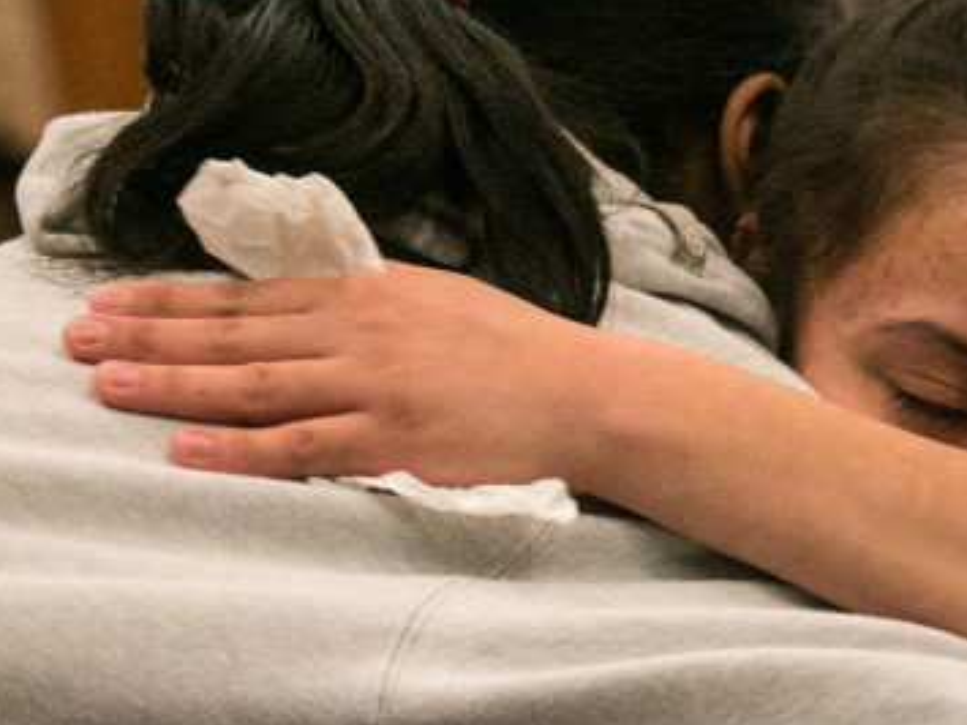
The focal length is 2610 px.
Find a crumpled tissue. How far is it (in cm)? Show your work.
Pixel: (328, 252)
Edge pixels: (216, 159), (551, 521)
Apparent span = √((551 - 216)² + (521 - 159)²) = 493 px
Actual span ≈ 16.0 cm
Distance from the camera = focal length × actual span / apparent span = 2610 × 16.0 / 493 = 84.7 cm
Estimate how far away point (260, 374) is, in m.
0.850
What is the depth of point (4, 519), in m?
0.802
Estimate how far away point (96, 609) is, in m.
0.768
